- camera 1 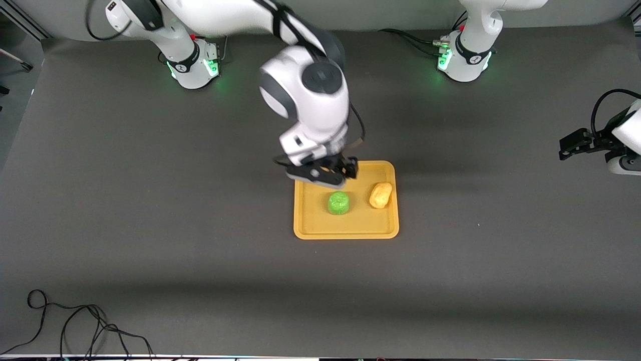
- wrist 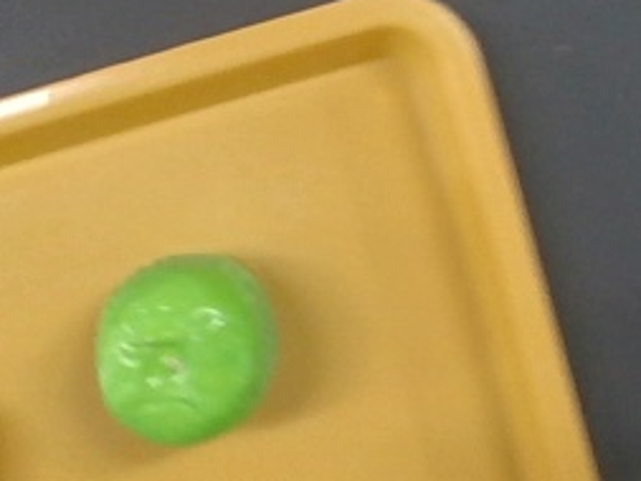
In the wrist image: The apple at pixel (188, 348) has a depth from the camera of 37 cm.
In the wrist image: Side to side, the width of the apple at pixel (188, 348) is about 7 cm.
